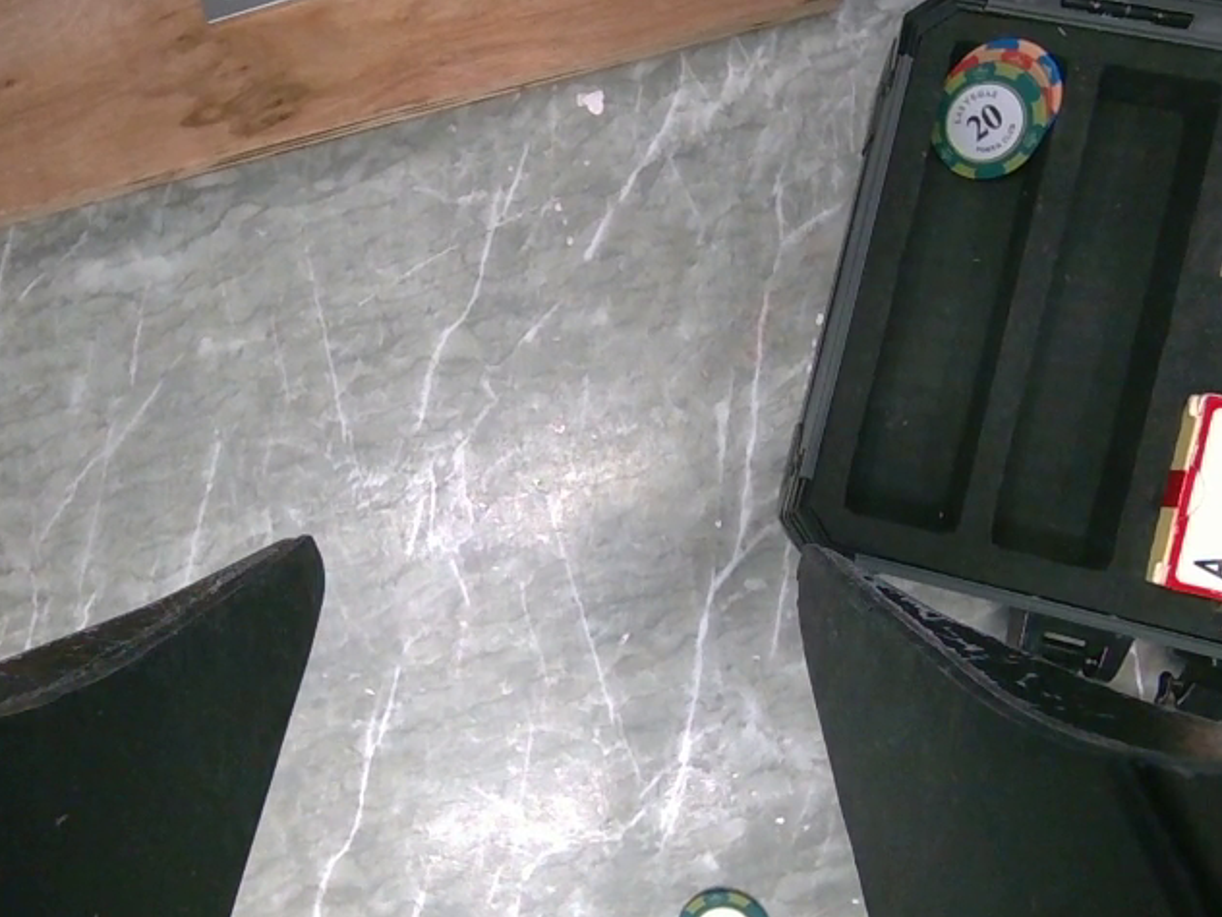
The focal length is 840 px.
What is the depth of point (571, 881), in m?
0.356
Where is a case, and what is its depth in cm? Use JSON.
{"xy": [1039, 318], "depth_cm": 28.9}
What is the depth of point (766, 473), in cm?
35.1
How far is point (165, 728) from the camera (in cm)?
9.5
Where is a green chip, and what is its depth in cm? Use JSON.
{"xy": [992, 120], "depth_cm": 29.7}
